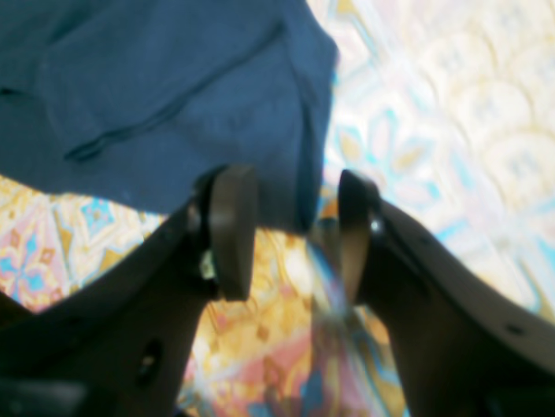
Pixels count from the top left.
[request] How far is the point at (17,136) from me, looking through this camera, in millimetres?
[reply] 253
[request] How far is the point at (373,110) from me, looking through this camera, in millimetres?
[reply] 161
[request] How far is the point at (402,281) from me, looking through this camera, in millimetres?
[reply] 76
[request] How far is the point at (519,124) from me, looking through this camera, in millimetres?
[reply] 134
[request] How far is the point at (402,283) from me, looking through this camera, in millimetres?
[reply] 76
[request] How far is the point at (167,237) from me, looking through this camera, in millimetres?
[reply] 85
